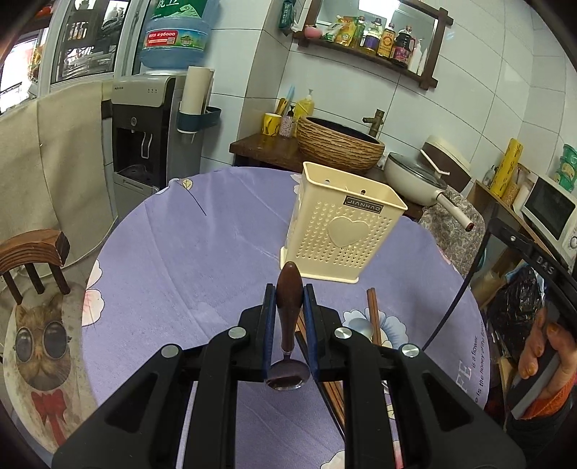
Which one is deeper in the image, the point at column 399, row 138 or the point at column 312, row 184?
the point at column 399, row 138
Quick one: depth of the point at column 325, row 89, in cm? A rough figure will do.
97 centimeters
If I'm looking through this camera, how far away is the point at column 178, row 366, in cm? A rough figure will do.
6 centimeters
Which is further off, the point at column 426, row 71 or the point at column 127, row 343?
the point at column 426, row 71
Find the distance between the point at column 426, row 71 and the point at column 384, row 72. I need it in cm. A rough figure will do.
23 centimeters
